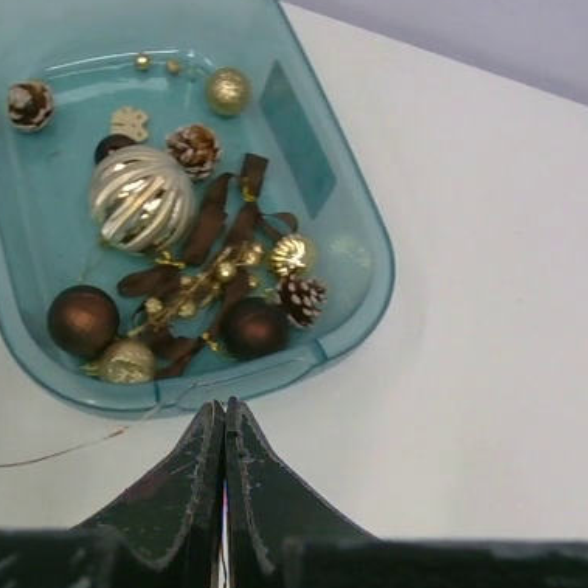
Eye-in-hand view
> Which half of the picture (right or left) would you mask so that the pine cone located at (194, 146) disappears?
Left.
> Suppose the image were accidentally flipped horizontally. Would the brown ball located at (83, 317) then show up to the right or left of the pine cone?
Right.
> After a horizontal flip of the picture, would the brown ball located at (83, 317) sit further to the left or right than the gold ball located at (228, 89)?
Right.
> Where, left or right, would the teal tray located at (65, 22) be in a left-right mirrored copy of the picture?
Right.
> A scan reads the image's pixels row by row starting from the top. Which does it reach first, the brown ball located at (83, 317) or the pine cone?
The pine cone.
